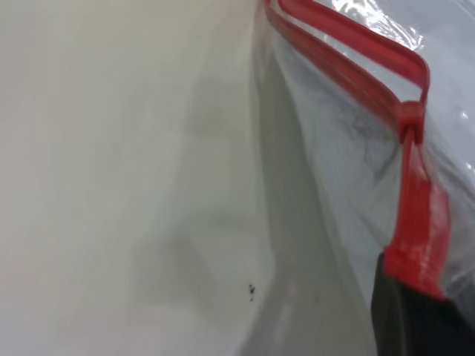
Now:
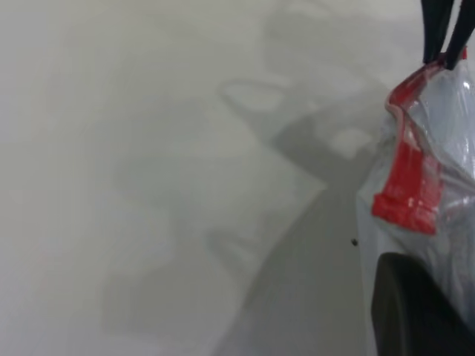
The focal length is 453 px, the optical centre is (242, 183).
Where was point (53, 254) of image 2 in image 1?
[62, 111]
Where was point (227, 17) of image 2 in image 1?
out of view
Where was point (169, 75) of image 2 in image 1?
out of view
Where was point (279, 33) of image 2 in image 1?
out of view
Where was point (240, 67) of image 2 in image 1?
out of view
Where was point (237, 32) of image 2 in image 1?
out of view
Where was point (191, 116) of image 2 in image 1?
out of view
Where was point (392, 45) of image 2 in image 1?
out of view
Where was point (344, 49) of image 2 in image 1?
out of view
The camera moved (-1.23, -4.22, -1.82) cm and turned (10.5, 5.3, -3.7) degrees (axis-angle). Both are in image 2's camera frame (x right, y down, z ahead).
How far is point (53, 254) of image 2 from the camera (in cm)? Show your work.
Match in image 1: (62, 111)
Lens distortion: small
With the camera's turn undone = (62, 111) rotated by (-10.5, -5.3, 3.7) degrees = (17, 180)
Disparity in y = 180 - 254 = -74 px
Pixels from centre = 180 - 183 = -3 px
Depth = (focal length * move down - pixels from centre * move ahead) / disparity = (453 * (-4.22) - (-3) * (-1.82)) / (-74) = (-1911.66 - 5.46) / (-74) = -1917.12 / (-74) = 25.9 cm
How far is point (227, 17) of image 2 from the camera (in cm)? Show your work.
Match in image 1: out of view, so can't triangulate
Estimated depth ~ 41.2 cm
